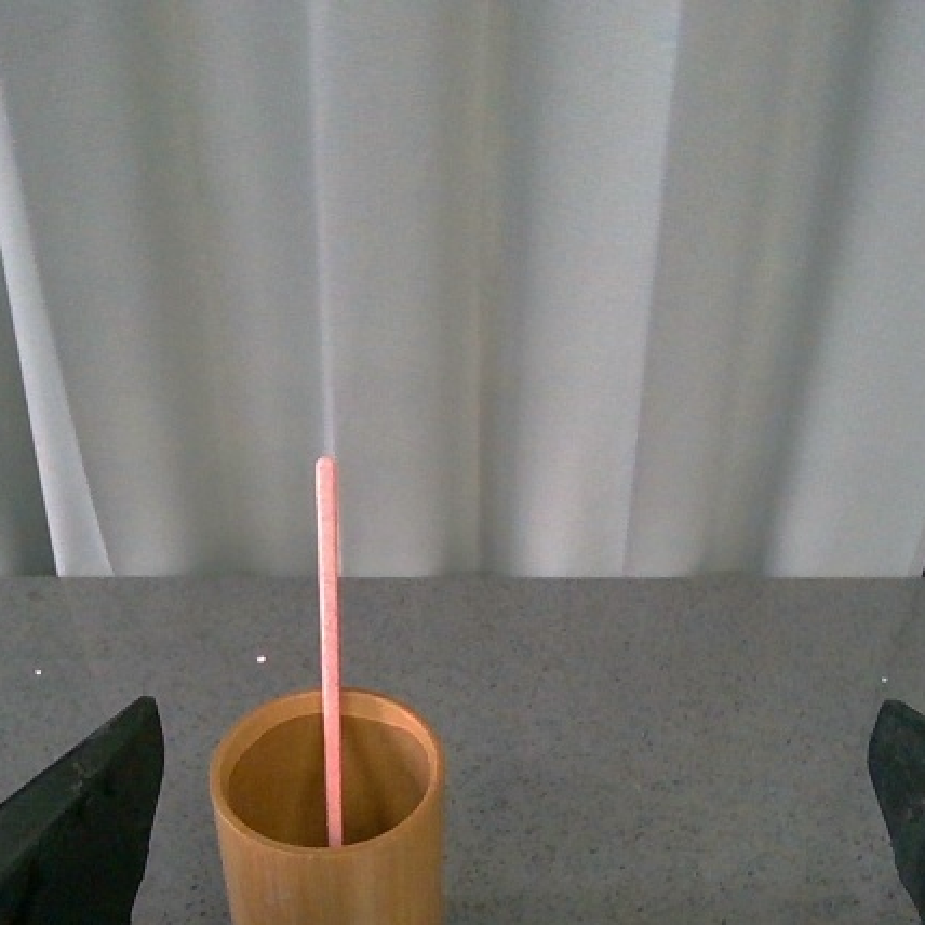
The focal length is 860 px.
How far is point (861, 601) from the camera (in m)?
0.608
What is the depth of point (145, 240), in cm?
52.5
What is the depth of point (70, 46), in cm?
45.9
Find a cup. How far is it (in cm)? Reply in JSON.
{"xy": [338, 923], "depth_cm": 28.0}
